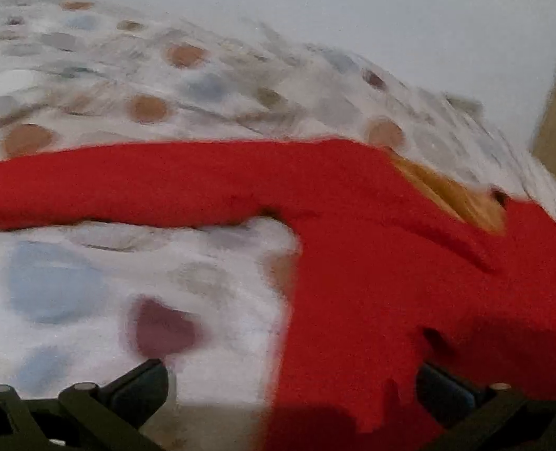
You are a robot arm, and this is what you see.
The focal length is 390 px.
Question: Say whether the spot at (290,40) is located less than 0.6m from the camera that shot this. (yes/no)
Answer: No

Question: Is the spot at (84,129) more than 0.58m from where the picture was taken? (yes/no)
Answer: No

Question: Which lies at a shorter distance from the camera: the spot at (33,191) or the spot at (462,68)? Answer in a sentence.
Answer: Looking at the spot at (33,191) and the spot at (462,68), the camera sits closer to the spot at (33,191).

Question: Compute the norm of the vector from the spot at (93,2) to the spot at (462,68). (Unit: meters) Answer in a sentence.
Answer: Measured point to point, the spot at (93,2) and the spot at (462,68) are 1.24m apart.

Question: Which is farther from the spot the photo was taken from, the spot at (93,2) or the spot at (467,44)? Answer in a sentence.
Answer: Of the spot at (93,2) and the spot at (467,44), the one with the larger depth is the spot at (467,44).

